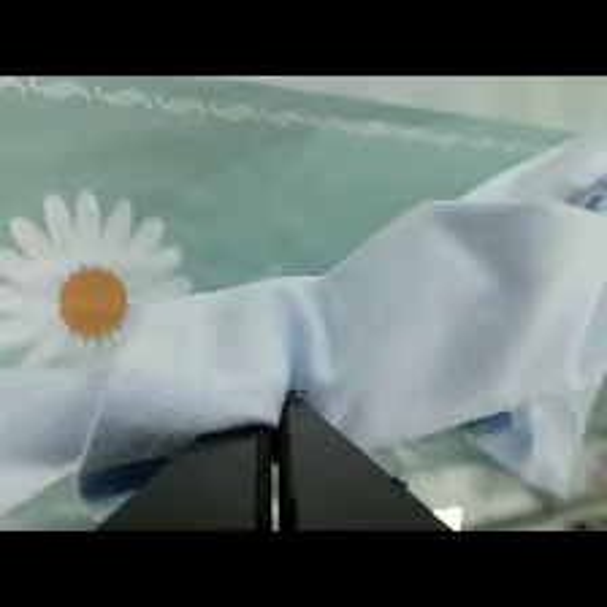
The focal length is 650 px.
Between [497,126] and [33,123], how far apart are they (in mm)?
358

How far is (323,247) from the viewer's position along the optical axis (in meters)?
0.451

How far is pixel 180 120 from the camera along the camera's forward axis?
15.68 inches

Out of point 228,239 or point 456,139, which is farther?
point 456,139

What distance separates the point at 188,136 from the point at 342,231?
0.415 feet

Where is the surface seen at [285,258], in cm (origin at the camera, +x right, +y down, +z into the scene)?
(0.2, -3.7, 43.7)

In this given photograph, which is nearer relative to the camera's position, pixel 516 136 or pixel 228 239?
pixel 228 239

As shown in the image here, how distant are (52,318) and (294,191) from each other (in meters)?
0.177

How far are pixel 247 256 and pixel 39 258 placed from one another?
0.129 meters

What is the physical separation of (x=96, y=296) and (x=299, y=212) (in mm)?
148

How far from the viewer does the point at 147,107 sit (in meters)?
0.388

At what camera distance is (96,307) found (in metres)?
0.376

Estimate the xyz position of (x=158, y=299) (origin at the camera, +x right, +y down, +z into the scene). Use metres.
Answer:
(-0.075, -0.009, 0.394)

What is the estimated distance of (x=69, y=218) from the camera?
0.367m

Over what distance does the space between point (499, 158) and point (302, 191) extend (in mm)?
192

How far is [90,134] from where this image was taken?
0.372 m

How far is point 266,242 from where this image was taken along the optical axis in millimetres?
429

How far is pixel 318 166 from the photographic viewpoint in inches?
17.60

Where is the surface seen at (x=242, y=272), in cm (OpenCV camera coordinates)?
(-2.6, -2.7, 42.1)

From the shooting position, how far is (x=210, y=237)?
409mm

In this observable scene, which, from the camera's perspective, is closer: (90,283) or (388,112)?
(90,283)
